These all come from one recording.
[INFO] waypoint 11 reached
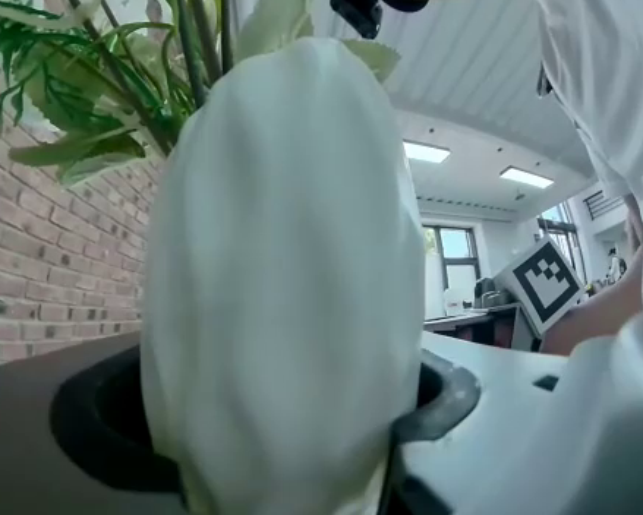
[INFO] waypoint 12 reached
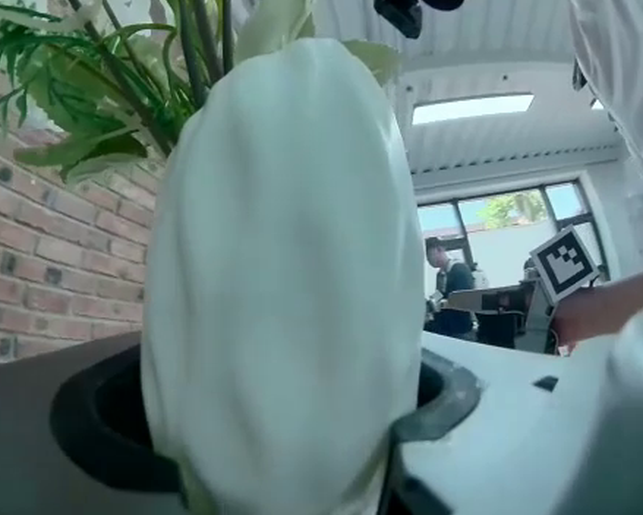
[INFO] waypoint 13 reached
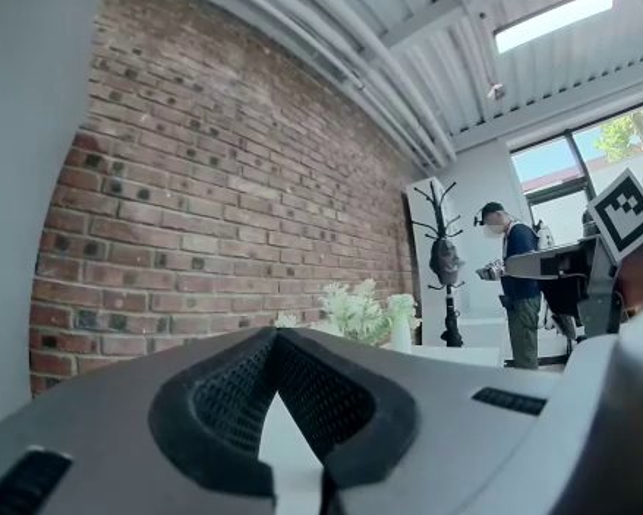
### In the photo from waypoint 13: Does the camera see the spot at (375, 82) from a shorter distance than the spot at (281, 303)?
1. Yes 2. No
2

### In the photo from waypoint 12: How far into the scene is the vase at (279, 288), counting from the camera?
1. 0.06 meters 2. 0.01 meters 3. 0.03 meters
1

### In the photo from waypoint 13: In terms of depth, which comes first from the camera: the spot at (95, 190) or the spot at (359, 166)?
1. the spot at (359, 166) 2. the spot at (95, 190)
2

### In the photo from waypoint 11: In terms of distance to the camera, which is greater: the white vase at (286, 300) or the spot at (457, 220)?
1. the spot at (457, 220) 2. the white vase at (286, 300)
1

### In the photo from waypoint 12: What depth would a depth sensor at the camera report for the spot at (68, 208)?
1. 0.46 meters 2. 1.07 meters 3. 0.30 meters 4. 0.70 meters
3

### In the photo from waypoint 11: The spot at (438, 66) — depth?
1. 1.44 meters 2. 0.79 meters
1

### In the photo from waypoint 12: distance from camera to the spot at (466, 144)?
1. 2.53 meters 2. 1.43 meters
1

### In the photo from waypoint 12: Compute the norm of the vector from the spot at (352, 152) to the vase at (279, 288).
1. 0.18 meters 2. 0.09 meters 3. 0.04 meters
3

